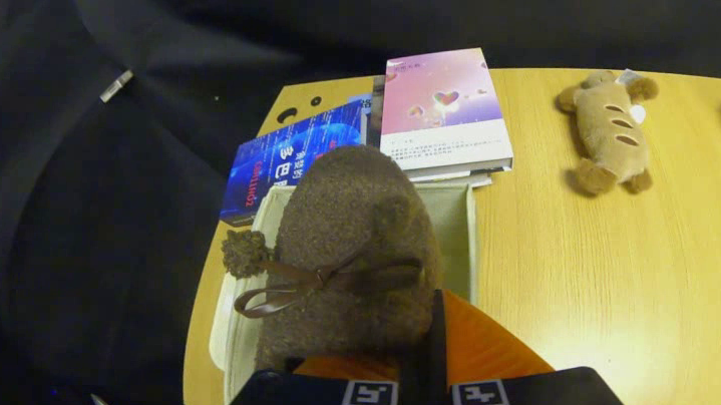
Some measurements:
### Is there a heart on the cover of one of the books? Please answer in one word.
Yes

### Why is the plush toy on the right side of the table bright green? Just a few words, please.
It's tan, not green.

### distance camera the thin brown ribbon bow located at (x=318, y=278)
5.2 in

### Measure how far the wooden table located at (x=680, y=273) and the pink book located at (x=444, y=107) are from each other.
16.1 in

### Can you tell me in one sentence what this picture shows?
A gripper holds a fuzzy brown item with a ribbon bow over a pale bin on a wooden table, with books and a tan plush toy nearby.

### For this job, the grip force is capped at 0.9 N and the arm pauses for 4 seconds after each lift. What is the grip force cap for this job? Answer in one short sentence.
The grip force is capped at 0.9 N.

### Which lies at the greater depth: the bread-shaped plush toy located at (x=610, y=133) or the shoe located at (x=354, y=243)?
The bread-shaped plush toy

